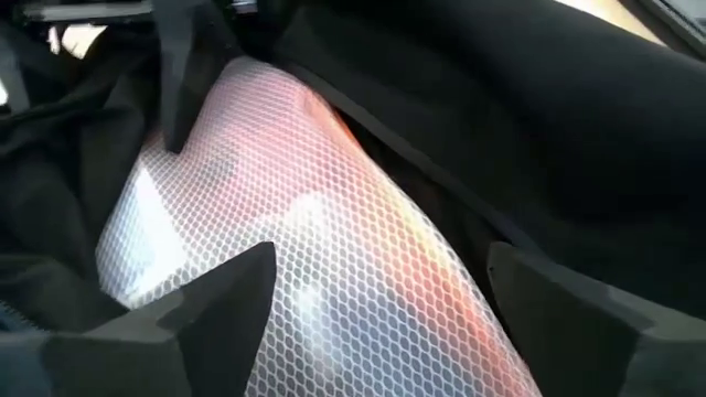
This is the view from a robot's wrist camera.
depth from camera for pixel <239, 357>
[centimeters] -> around 7.9 centimeters
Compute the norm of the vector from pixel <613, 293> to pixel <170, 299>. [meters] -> around 0.088 meters
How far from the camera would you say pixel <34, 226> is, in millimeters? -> around 158 millimeters
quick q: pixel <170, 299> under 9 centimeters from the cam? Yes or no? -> yes
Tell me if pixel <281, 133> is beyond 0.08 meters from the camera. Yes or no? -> yes
